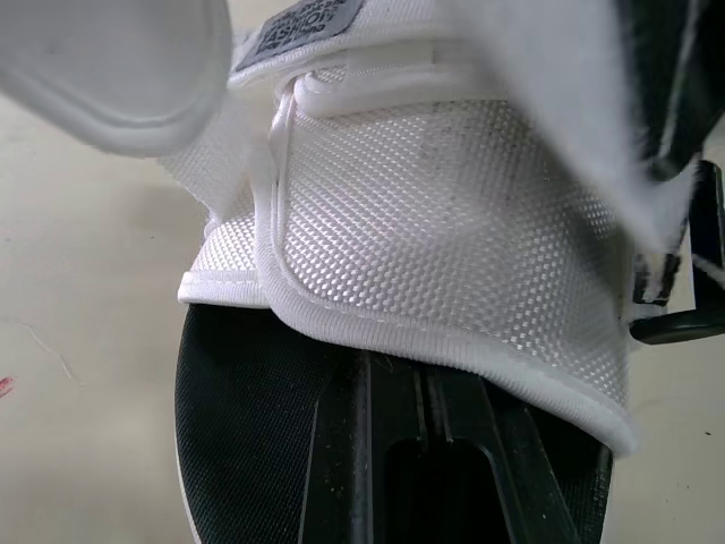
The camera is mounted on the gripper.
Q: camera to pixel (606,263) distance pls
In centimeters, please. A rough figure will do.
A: approx. 8 cm
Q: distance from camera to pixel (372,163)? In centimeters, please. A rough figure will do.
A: approx. 9 cm
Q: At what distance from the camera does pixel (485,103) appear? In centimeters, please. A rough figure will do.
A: approx. 8 cm
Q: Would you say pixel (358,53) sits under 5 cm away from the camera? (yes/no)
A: no
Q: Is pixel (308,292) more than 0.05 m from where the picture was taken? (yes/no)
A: yes
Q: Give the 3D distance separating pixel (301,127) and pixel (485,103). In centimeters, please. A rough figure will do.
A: approx. 4 cm
